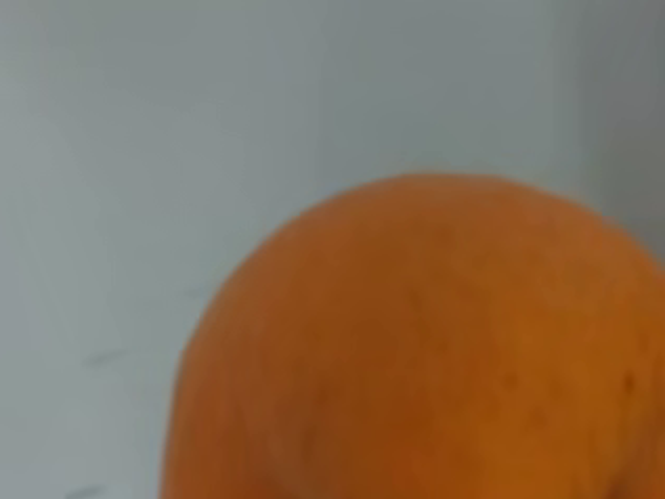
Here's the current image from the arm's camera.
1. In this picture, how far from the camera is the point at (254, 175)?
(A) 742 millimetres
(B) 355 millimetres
B
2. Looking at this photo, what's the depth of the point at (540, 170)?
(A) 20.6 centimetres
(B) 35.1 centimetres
B
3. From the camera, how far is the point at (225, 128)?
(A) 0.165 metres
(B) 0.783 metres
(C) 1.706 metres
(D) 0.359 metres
D
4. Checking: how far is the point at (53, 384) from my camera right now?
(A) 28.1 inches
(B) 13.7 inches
B
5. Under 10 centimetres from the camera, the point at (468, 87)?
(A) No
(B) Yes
A
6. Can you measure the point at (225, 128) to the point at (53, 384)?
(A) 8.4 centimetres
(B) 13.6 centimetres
A
